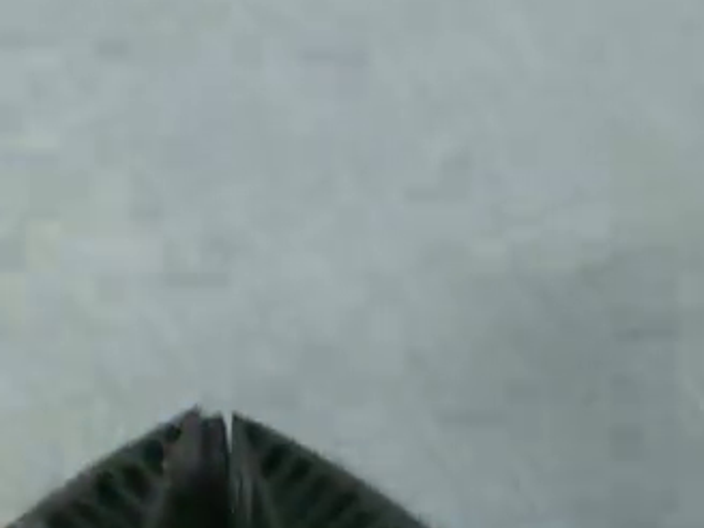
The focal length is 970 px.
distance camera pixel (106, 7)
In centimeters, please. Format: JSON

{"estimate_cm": 36.1}

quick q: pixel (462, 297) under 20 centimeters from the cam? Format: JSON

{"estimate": false}

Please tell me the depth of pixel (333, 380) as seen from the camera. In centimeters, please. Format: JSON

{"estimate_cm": 31.3}

